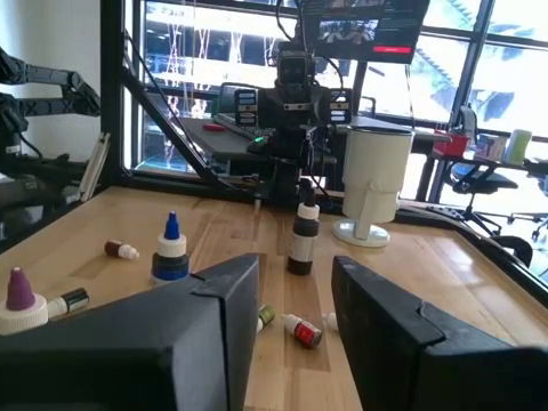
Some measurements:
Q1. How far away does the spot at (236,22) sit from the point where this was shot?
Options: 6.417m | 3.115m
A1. 3.115m

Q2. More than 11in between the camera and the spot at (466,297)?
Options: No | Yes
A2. Yes

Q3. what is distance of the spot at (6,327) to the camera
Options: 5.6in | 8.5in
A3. 8.5in

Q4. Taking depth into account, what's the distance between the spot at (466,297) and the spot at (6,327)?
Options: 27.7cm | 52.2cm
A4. 52.2cm

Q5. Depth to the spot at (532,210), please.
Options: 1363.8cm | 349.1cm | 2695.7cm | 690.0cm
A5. 349.1cm

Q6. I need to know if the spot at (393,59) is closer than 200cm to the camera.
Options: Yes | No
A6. Yes

